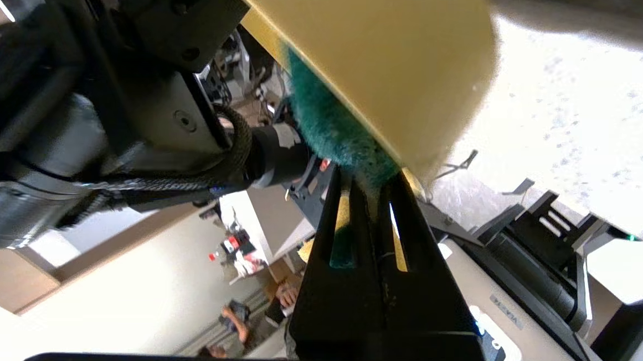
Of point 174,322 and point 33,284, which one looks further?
point 174,322

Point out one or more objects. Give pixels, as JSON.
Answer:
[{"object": "bowl", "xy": [397, 54]}, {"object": "sponge", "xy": [334, 129]}]

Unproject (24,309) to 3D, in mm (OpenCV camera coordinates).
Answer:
(-2411, 1053, 2961)

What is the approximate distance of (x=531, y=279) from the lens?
43.5 centimetres

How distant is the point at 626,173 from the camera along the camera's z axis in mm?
176

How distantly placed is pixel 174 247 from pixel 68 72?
378.4 centimetres

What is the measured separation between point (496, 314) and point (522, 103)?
240 mm

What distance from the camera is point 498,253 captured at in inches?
17.32

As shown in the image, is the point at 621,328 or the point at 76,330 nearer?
the point at 621,328

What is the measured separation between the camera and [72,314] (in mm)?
3215

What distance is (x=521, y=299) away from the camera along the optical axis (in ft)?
1.261

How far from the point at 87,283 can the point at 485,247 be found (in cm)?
366.8

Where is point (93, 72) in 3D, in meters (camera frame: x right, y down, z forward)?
(-0.088, -0.042, 0.138)

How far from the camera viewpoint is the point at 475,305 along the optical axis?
1.149 ft

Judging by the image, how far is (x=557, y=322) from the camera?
1.240 feet

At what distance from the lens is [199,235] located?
3713 mm

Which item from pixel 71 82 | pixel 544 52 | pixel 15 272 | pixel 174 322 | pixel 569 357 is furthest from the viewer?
pixel 174 322

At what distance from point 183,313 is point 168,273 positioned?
606 mm
